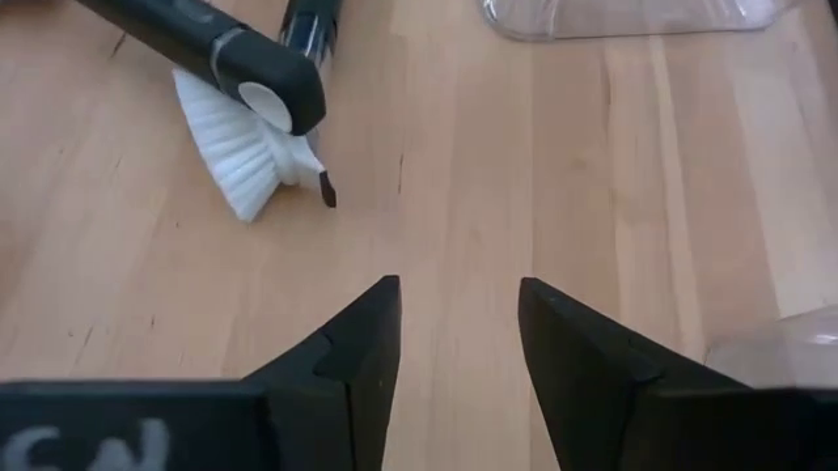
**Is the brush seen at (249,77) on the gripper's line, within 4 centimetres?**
No

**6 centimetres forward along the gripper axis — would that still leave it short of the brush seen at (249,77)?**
Yes

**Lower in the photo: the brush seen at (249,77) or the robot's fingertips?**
The robot's fingertips

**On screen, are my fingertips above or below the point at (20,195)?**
Below

